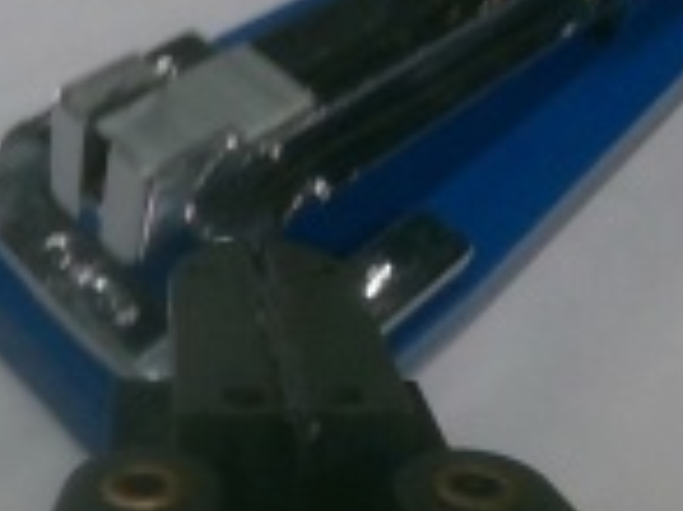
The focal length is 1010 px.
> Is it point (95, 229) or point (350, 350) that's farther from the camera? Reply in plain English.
Point (95, 229) is the more distant one.
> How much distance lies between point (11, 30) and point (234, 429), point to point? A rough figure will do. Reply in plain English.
11 cm or so.
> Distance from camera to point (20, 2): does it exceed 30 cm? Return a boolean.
False
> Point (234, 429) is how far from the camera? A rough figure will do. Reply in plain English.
I'd say 8 cm.
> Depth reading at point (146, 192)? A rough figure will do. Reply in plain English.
Depth: 10 cm.
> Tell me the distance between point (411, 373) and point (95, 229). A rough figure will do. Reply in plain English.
Around 5 cm, point to point.
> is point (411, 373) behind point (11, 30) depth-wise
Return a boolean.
False
